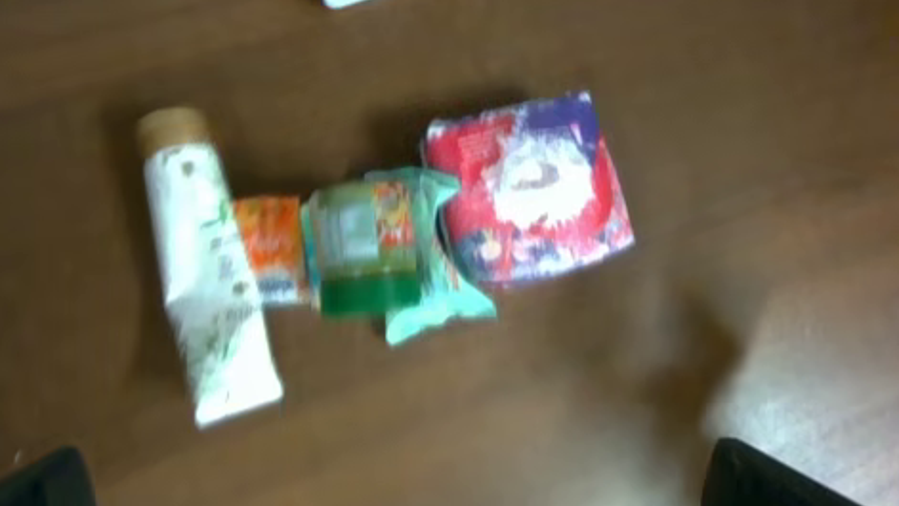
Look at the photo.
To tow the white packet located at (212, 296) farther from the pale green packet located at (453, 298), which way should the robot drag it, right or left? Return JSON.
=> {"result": "left"}
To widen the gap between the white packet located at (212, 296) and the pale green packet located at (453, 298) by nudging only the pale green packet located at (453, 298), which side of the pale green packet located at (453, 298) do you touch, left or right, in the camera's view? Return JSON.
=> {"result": "left"}
